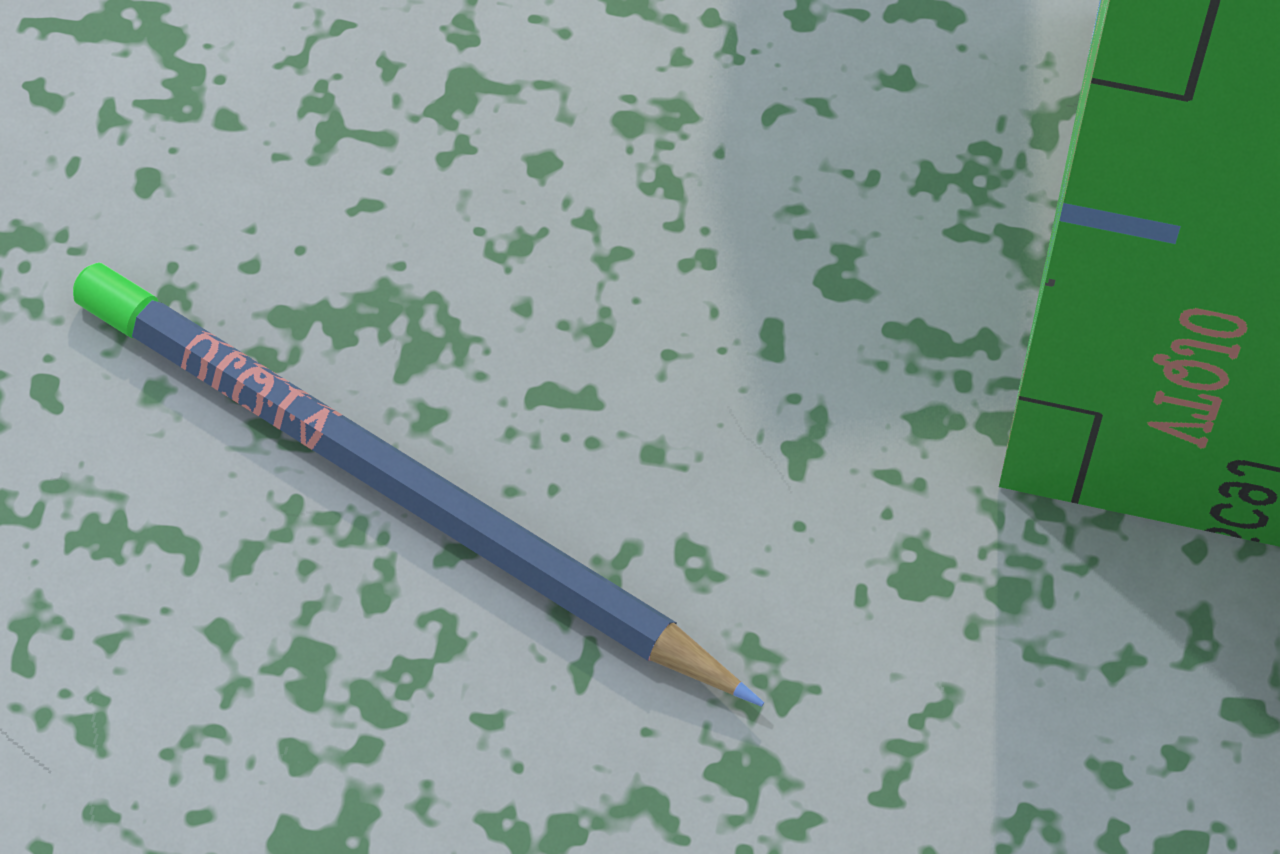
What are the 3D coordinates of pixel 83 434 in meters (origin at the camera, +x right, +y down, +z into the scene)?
(-0.090, 0.001, 0.440)

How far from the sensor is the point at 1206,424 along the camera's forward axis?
404 millimetres

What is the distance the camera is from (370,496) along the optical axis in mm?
434

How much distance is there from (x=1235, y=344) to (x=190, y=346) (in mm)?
166

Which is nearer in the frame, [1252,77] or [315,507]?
[1252,77]

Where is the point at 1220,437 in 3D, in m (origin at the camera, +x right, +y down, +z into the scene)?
(0.086, 0.002, 0.406)

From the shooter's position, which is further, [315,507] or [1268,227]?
[315,507]

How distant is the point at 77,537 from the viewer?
0.431m

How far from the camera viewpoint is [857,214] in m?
0.462

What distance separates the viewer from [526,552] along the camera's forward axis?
42.1cm

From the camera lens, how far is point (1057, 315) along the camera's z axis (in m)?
0.389

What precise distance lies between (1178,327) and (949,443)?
6.3 centimetres

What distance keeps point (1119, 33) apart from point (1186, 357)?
0.070 m

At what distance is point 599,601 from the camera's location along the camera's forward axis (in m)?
0.416

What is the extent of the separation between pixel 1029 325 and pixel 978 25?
63 mm

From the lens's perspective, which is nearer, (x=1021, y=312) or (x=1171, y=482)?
(x=1171, y=482)

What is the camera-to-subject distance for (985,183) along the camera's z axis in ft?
1.525
